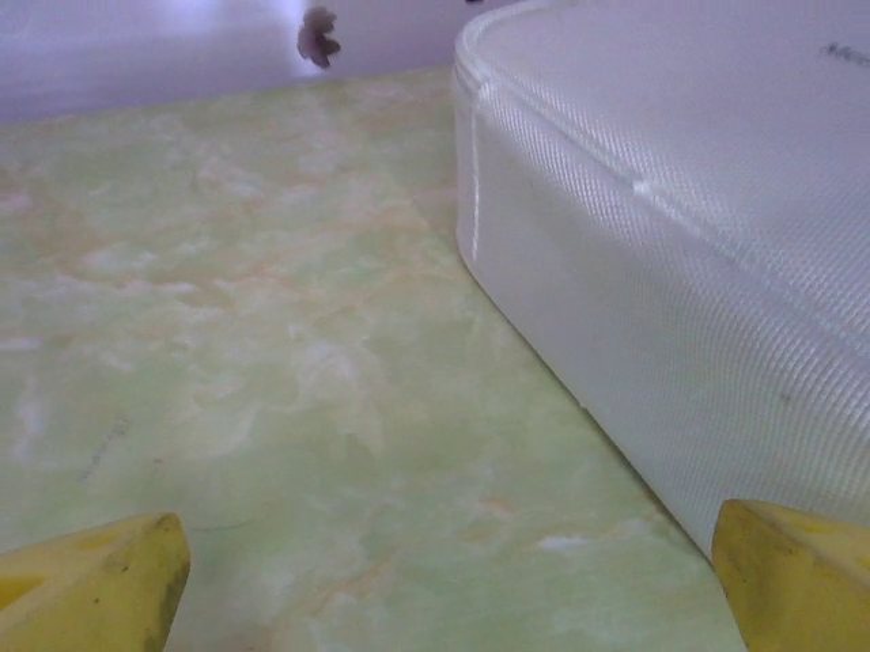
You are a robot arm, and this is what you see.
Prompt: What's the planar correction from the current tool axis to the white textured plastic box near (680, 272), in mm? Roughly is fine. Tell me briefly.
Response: Adjust 53 millimetres to the right and 33 millimetres up.

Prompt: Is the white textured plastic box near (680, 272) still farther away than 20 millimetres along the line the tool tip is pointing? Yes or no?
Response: Yes.

